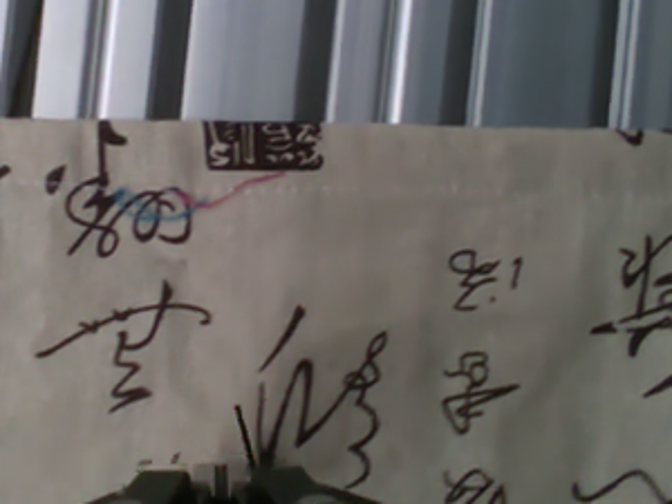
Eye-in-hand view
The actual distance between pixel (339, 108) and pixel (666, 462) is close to five inches.
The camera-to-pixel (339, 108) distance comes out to eleven inches.
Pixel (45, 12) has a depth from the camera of ten inches.
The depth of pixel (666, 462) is eleven inches.
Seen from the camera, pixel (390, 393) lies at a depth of eleven inches.
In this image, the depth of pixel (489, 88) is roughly eleven inches.
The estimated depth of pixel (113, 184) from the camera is ten inches.
